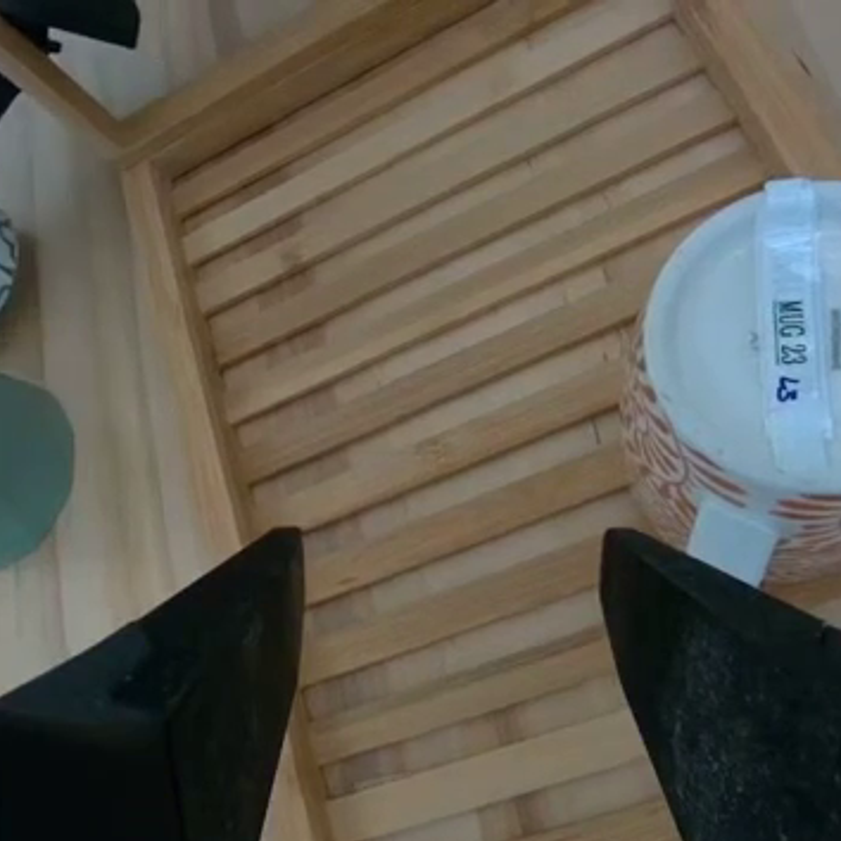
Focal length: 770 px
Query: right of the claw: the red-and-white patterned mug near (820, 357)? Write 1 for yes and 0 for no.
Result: 1
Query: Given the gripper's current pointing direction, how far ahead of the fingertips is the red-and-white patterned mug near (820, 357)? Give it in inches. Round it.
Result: Something like 2 in.
